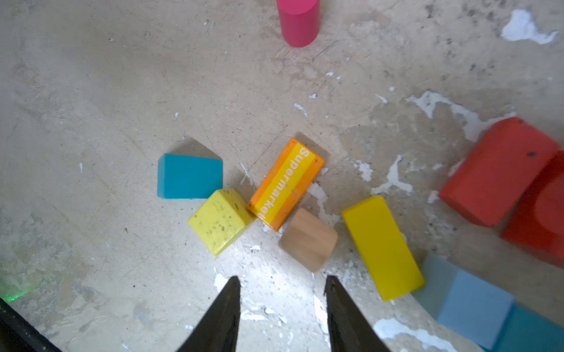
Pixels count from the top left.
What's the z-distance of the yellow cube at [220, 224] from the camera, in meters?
Roughly 0.129 m from the viewpoint.
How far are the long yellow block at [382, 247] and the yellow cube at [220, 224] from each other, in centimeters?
Close to 10.6 cm.
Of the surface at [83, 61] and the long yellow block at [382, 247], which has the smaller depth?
The closer one is the long yellow block at [382, 247].
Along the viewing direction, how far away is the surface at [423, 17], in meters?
It's about 0.143 m away.
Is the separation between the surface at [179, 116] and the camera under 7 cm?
no
